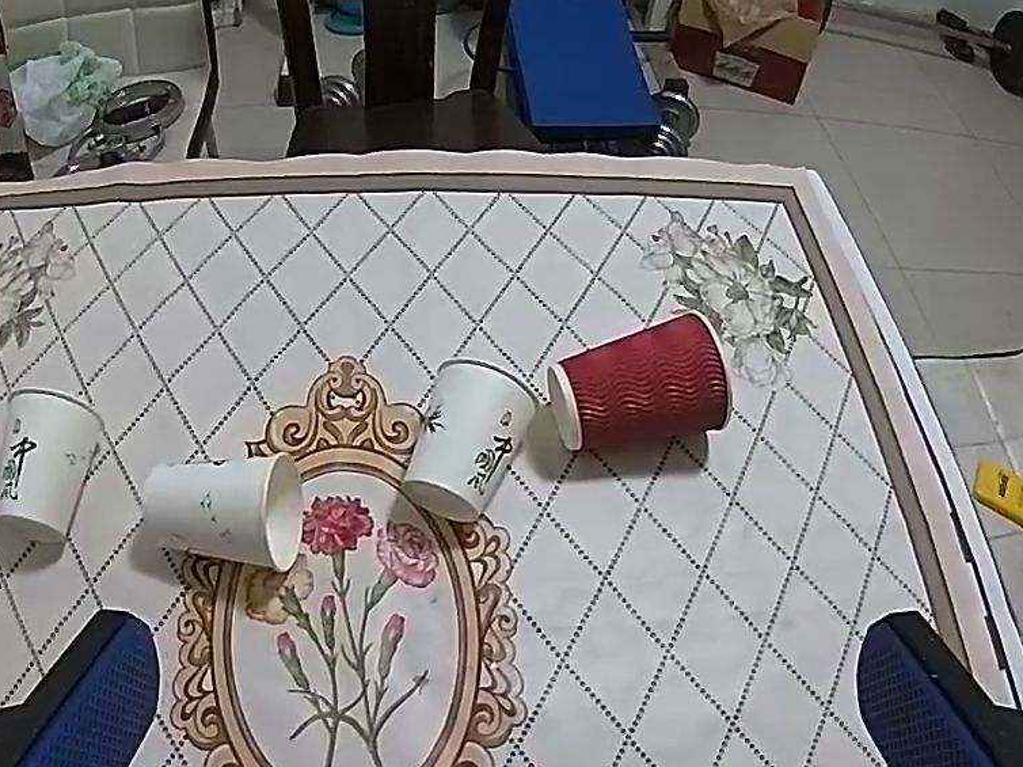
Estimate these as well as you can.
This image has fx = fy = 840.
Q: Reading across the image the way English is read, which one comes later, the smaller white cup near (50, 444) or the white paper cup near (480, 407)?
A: the white paper cup
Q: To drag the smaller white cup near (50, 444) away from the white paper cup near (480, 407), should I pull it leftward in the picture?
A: yes
